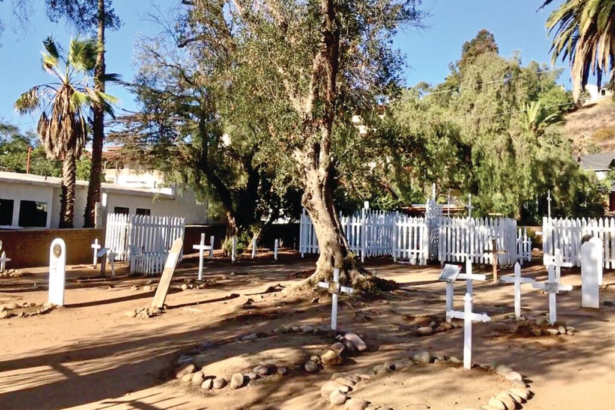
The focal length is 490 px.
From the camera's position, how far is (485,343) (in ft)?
22.6

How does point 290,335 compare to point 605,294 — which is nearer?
point 290,335

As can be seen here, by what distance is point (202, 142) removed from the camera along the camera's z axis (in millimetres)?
19750

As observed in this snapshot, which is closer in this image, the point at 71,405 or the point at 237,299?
the point at 71,405

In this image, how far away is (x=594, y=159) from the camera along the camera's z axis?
49781 mm

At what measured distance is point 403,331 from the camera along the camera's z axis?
7590 millimetres

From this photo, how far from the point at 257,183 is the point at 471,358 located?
57.4ft

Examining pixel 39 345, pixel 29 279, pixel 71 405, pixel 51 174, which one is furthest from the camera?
pixel 51 174

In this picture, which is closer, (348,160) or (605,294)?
(605,294)

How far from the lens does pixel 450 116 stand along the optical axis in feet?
84.9

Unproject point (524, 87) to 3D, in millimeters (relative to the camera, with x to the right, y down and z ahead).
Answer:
(13049, -7095, 29609)

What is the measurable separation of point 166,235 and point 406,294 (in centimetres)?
921

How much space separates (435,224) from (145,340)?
481 inches

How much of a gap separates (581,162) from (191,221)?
123 feet

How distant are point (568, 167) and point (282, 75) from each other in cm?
2082

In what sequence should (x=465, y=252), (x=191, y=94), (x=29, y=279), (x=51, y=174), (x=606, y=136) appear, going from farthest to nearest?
(x=606, y=136) > (x=51, y=174) > (x=191, y=94) > (x=465, y=252) > (x=29, y=279)

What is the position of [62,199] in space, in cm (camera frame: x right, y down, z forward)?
(-894, -20, 1795)

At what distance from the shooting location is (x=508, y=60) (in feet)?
96.4

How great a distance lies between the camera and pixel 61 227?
17891mm

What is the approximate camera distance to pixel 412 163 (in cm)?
1945

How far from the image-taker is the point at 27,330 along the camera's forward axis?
7906mm

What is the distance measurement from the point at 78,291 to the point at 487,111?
71.3ft

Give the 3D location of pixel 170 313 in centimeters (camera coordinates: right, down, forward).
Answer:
(-255, 202, 913)
